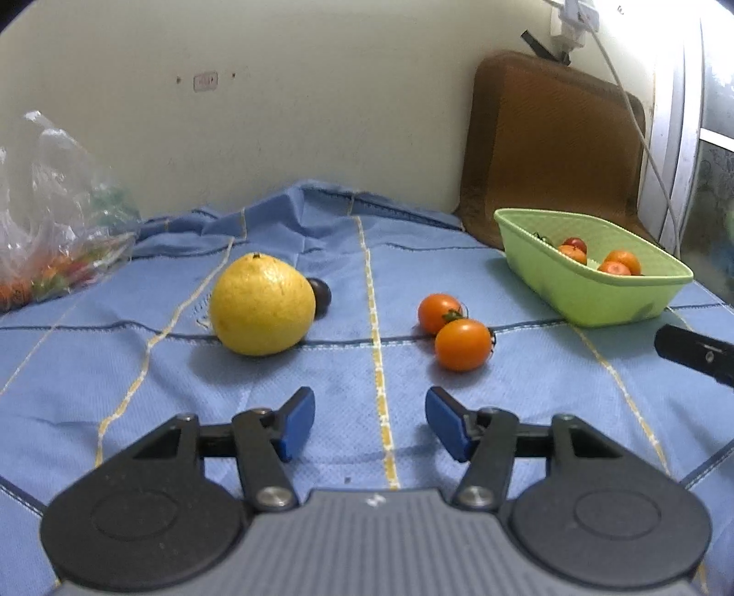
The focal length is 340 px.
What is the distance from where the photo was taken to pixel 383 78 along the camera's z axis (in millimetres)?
364

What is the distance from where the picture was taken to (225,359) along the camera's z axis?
203 mm

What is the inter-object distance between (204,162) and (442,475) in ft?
1.491

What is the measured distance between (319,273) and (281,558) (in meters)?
0.278

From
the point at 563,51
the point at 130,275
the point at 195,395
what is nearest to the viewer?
the point at 195,395

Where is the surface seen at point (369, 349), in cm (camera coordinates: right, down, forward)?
(-0.3, 2.1, 21.6)

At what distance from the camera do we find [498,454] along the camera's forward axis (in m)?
0.074

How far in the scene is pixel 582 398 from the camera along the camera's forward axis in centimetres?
17.5

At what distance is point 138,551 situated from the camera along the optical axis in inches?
1.45

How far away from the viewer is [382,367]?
202 mm

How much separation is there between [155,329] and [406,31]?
445 millimetres

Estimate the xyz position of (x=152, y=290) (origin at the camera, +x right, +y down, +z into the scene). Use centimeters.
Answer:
(-21.4, -2.4, 27.9)

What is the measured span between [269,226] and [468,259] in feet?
0.794

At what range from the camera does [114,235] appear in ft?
1.077

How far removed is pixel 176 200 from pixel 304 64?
0.255m

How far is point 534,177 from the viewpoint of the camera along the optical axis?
44.1 centimetres

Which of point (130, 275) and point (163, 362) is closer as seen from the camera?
point (163, 362)

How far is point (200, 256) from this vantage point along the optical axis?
352 millimetres

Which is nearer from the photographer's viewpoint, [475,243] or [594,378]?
[594,378]

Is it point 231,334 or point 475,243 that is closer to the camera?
point 231,334

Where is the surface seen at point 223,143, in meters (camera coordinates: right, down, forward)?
(-0.201, -0.227, 0.379)

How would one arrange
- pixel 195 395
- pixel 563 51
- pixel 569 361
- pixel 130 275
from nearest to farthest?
pixel 195 395 < pixel 569 361 < pixel 130 275 < pixel 563 51

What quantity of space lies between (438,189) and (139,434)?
1.496 feet
